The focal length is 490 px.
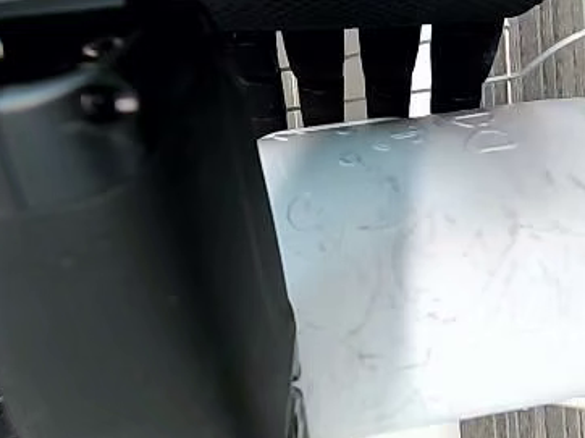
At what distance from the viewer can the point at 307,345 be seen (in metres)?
0.095

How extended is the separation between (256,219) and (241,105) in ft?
0.050

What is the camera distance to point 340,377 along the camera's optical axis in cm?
9.4

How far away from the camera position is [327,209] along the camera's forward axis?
0.327 feet

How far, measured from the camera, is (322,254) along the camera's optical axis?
9.7 cm

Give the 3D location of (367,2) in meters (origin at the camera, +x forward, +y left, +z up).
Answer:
(0.068, -0.011, 0.031)

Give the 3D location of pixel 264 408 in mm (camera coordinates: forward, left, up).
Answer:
(66, 3, -24)

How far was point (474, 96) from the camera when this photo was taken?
115mm

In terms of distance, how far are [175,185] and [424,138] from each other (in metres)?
0.071

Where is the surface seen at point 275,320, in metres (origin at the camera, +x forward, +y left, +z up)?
(0.072, 0.002, -0.014)

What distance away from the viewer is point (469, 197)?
9.7cm

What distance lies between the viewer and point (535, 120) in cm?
10.6

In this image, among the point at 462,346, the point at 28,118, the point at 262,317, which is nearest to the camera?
the point at 28,118

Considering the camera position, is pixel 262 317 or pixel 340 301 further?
pixel 340 301

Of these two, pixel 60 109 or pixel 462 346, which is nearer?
pixel 60 109

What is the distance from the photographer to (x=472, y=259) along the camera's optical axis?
9.5 cm

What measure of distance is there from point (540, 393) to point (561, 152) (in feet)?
0.166

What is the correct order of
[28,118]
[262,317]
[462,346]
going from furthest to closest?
[462,346]
[262,317]
[28,118]

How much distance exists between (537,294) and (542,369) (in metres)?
0.015

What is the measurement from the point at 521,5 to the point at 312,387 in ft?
0.255

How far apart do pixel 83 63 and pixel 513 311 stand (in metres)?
0.085

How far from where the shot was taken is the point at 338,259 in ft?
0.317

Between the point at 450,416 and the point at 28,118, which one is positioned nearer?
the point at 28,118
